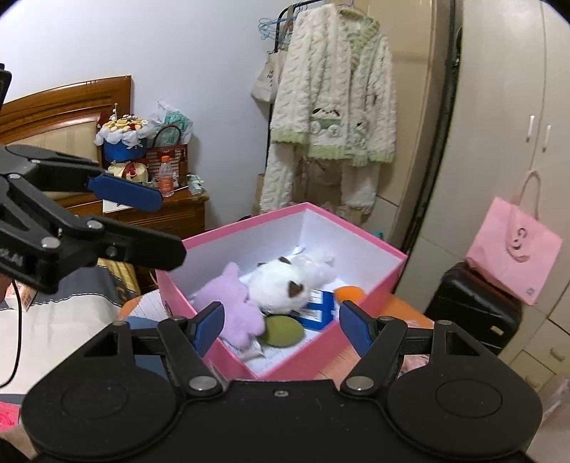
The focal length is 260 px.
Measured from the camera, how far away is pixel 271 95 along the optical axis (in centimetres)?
117.5

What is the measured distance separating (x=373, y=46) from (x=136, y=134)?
3.378ft

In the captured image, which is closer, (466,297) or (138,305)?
(138,305)

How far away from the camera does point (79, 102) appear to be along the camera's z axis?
81.2cm

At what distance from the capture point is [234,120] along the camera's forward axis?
4.366 ft

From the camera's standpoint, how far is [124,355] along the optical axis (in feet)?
0.199

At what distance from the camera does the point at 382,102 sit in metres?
0.906

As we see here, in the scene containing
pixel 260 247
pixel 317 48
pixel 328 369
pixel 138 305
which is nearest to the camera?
pixel 328 369

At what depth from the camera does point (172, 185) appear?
3.362 ft

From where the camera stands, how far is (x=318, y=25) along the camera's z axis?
0.669 m

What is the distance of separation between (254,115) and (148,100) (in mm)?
607

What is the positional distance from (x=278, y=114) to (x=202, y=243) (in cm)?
66.5

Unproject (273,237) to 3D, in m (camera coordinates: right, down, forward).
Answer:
(-0.012, -0.017, 0.443)

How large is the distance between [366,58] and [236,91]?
724mm

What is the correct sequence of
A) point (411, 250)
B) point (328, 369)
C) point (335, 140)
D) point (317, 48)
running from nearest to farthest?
point (328, 369) < point (317, 48) < point (335, 140) < point (411, 250)

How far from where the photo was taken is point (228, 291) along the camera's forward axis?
1.051 feet

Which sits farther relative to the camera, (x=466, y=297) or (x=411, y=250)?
(x=411, y=250)

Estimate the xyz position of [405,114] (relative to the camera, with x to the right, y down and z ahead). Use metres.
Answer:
(0.551, -0.591, 0.975)

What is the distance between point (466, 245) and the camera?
2.775 feet

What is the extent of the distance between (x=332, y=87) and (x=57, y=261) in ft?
3.188

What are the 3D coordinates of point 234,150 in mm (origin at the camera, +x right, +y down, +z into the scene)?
(-266, -553, 1429)

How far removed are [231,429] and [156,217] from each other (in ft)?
3.614

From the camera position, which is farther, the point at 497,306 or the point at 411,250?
the point at 411,250
